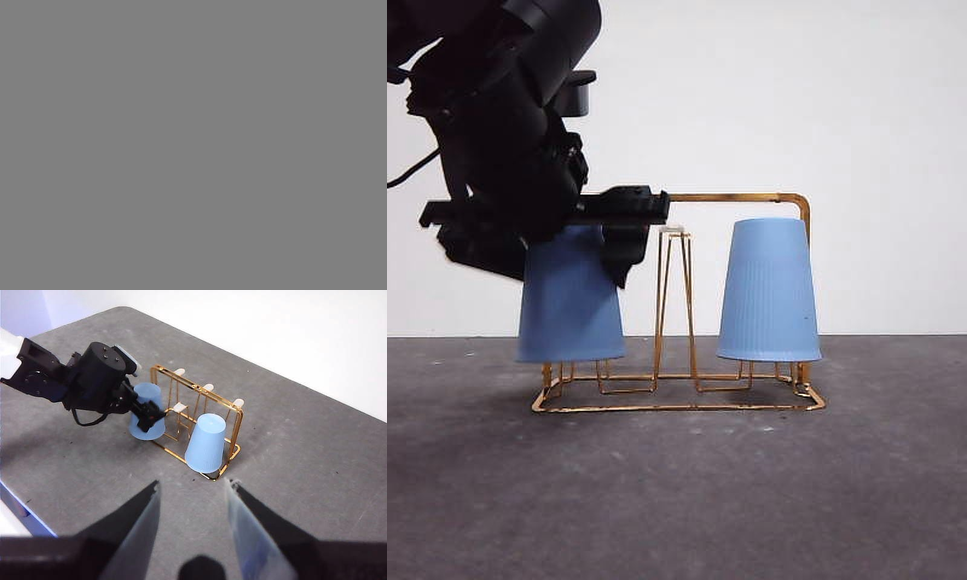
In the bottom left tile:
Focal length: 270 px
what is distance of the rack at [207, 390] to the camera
21.6 in
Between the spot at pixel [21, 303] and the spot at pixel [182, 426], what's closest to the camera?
the spot at pixel [182, 426]
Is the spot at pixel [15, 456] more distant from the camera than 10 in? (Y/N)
Y
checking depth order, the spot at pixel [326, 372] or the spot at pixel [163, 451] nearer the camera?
the spot at pixel [163, 451]
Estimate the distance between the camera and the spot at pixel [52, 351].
33.6 in
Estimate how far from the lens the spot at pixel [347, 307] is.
27.3 in
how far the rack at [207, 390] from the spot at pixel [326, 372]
18.4 in
